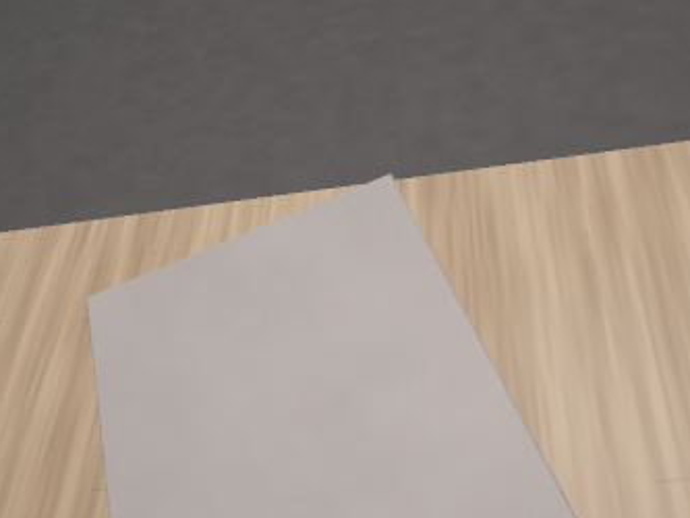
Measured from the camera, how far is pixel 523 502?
174 mm

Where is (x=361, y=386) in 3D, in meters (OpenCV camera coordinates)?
(0.004, 0.036, 0.203)

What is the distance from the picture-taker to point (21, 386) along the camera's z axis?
0.34 meters

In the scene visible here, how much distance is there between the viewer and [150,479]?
0.20 meters

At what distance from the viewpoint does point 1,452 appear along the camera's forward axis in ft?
1.04

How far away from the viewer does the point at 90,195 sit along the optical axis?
6.008 feet

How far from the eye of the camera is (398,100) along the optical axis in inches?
70.11

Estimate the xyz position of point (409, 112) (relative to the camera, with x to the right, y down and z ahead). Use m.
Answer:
(0.145, -0.338, 1.746)

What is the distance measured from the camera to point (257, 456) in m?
0.20

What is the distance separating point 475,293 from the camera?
0.32 metres

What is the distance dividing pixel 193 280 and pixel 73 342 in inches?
5.49
